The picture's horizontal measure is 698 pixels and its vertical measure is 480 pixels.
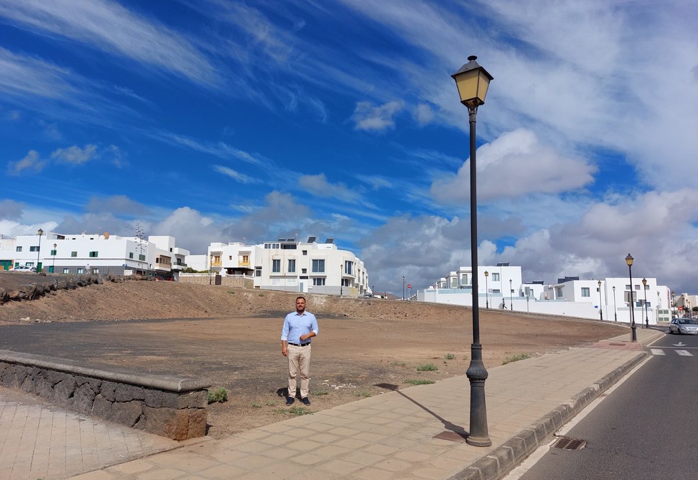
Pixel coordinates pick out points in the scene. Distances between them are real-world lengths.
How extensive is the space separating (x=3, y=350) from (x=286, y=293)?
4946cm

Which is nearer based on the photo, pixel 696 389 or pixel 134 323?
pixel 696 389

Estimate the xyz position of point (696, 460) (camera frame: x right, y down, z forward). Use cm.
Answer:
(430, 273, 614)

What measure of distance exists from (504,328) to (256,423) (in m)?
40.4

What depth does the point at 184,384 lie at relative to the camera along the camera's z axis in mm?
5652

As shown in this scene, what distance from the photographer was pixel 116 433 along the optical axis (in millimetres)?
5883

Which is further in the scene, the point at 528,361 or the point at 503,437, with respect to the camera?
the point at 528,361

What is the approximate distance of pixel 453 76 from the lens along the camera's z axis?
687cm

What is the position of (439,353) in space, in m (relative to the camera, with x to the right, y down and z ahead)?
(3.73, 4.66, 20.44)

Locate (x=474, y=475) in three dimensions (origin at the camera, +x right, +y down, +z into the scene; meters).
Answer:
(1.27, 2.39, 5.03)

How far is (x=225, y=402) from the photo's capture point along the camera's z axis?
830cm

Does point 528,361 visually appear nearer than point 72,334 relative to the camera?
Yes

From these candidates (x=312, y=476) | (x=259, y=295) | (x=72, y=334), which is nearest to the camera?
(x=312, y=476)

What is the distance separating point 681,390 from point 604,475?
7.76 m

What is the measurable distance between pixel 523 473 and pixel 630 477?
1163 millimetres

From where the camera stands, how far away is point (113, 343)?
723 inches

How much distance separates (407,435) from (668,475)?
297 cm

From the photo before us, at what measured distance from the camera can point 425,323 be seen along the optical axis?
4834 centimetres

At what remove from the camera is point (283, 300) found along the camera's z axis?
185ft

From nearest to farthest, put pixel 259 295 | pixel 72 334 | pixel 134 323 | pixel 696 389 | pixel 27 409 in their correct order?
1. pixel 27 409
2. pixel 696 389
3. pixel 72 334
4. pixel 134 323
5. pixel 259 295

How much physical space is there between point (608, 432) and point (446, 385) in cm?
360

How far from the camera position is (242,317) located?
47.9 m

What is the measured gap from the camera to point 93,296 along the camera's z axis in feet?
128
